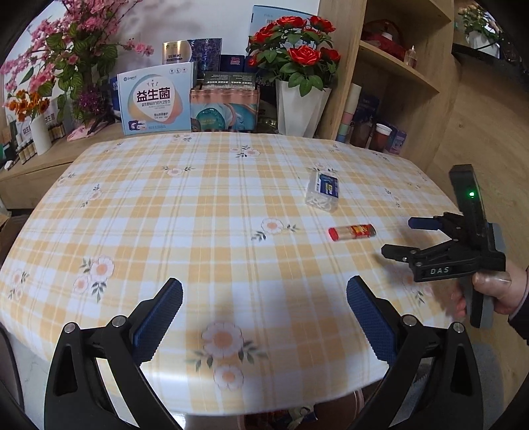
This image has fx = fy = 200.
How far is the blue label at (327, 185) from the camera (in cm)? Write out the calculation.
Actual size ≈ 3.9 cm
Edges: (316, 182), (338, 188)
Size in the image = √((338 − 316)² + (188 − 182)²) = 23 px
Depth = focal length × actual size / size in the image = 200 × 3.9 / 23 = 33.9 cm
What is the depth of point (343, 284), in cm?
22.7
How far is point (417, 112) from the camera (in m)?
0.578
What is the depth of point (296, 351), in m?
0.165
